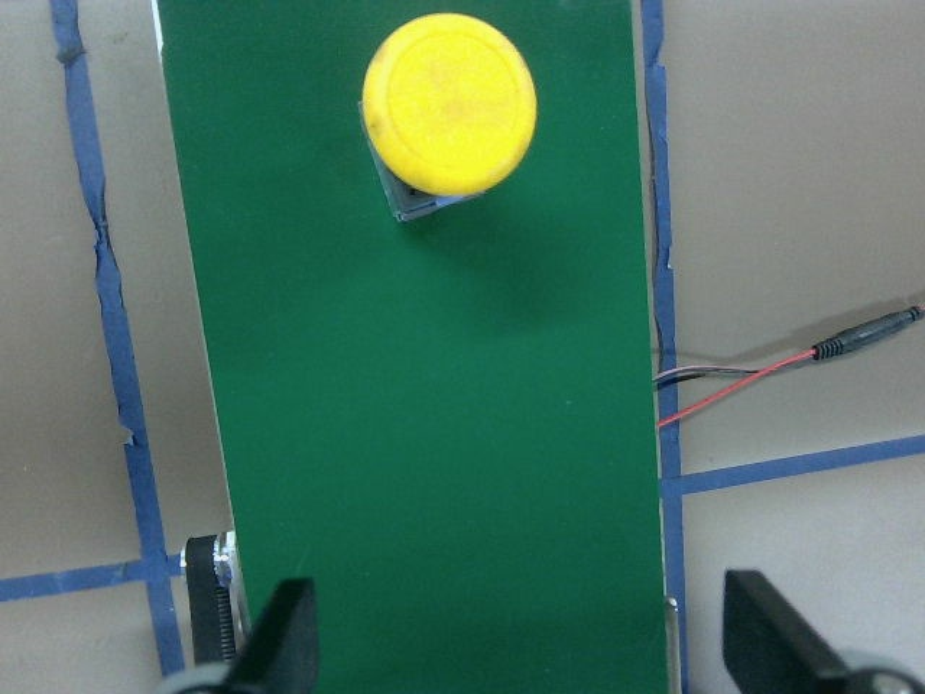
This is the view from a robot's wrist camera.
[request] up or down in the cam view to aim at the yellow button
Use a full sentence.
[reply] In the camera picture, the vertical way to aim at the yellow button is up.
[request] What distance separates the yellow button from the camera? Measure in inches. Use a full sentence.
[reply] The camera is separated from the yellow button by 5.7 inches.
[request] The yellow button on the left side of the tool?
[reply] Yes
